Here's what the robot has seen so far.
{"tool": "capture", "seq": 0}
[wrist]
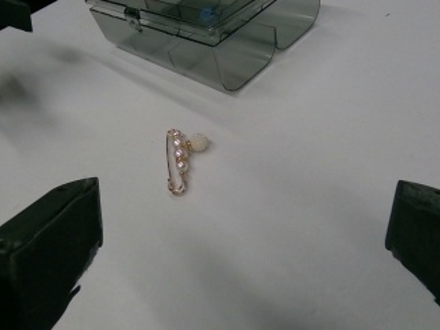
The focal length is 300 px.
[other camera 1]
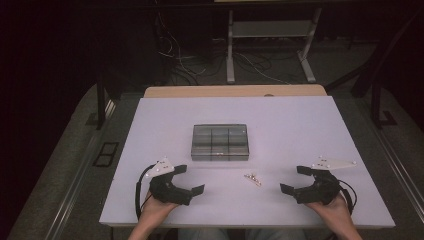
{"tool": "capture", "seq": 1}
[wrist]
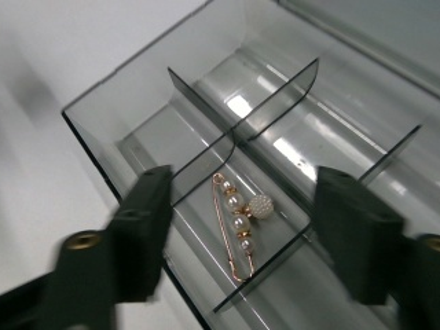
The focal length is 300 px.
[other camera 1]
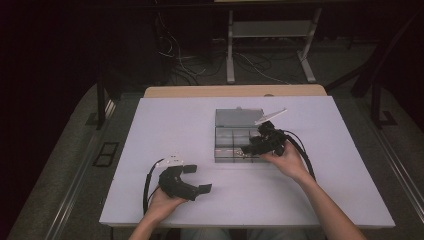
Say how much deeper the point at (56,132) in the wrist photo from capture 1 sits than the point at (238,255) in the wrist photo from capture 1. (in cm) about 6.1 centimeters
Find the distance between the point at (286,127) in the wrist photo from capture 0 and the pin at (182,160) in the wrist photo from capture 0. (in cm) about 7.1 centimeters
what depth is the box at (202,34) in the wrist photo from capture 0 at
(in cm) about 19.2 centimeters
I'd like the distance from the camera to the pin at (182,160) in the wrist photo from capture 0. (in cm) about 19.2 centimeters
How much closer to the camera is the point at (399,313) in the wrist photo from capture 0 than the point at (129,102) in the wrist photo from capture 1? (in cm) 5.3 centimeters
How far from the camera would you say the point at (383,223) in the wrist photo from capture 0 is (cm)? about 14.3 centimeters
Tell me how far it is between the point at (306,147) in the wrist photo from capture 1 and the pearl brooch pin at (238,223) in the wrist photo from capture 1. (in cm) about 5.5 centimeters
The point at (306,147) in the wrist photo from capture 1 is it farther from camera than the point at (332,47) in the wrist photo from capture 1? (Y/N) N
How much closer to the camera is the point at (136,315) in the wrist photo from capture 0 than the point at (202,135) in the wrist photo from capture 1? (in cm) 3.6 centimeters
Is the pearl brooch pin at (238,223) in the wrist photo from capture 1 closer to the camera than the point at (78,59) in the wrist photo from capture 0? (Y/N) Y
